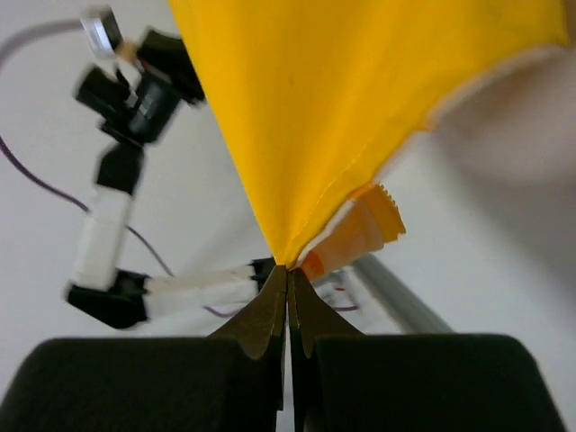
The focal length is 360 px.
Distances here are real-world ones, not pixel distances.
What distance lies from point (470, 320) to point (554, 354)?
0.07 m

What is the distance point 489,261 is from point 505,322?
3.9cm

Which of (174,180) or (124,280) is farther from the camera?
(174,180)

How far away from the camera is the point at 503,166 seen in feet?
0.46

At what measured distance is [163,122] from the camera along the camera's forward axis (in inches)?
19.26

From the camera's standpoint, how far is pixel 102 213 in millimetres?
523

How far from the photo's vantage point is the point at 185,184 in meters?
0.95

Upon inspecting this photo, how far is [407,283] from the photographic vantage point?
337mm

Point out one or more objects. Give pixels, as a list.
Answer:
- yellow cloth (360, 90)

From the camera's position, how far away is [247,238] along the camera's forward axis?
103.3 centimetres

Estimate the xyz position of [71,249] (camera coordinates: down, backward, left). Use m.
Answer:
(0.079, -0.946, 0.602)

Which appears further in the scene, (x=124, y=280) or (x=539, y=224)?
(x=124, y=280)

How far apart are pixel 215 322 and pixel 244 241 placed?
9.38 inches

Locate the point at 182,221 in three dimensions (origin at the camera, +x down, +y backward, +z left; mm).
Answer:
(4, -982, 312)

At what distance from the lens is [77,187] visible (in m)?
0.90

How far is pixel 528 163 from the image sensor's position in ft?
0.41

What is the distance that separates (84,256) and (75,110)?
48.4 cm

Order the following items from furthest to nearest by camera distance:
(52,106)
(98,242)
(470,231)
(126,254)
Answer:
(126,254)
(52,106)
(98,242)
(470,231)
